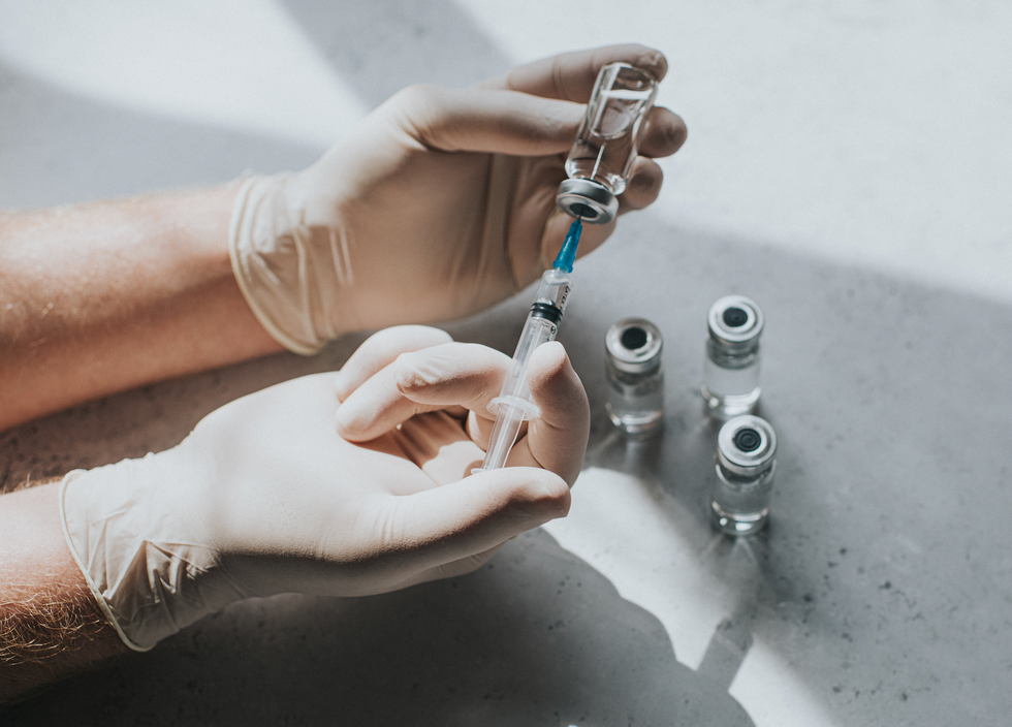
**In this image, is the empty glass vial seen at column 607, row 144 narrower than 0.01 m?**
nope

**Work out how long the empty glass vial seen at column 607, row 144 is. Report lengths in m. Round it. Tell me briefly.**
0.05 m.

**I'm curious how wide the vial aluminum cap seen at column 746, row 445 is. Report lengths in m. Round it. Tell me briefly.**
I'd say 0.02 m.

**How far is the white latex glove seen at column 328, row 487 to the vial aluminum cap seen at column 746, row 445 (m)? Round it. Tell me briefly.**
About 0.14 m apart.

